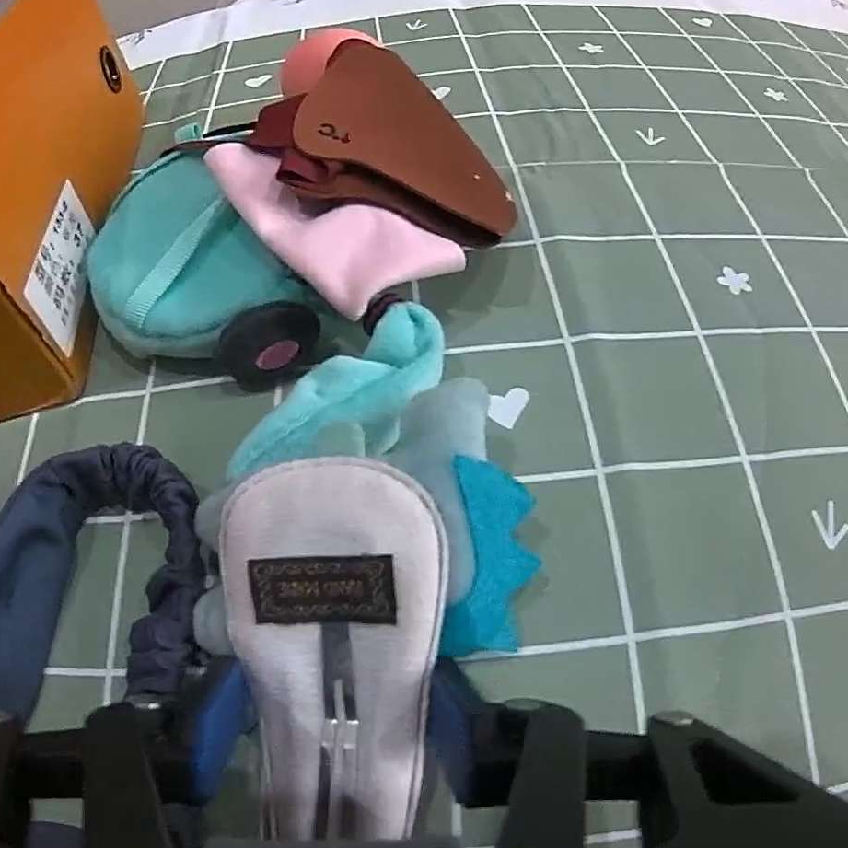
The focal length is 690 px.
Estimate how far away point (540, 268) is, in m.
0.226
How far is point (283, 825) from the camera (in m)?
0.129
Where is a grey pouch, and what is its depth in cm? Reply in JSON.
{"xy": [337, 589], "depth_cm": 13.2}
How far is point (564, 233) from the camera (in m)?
0.233
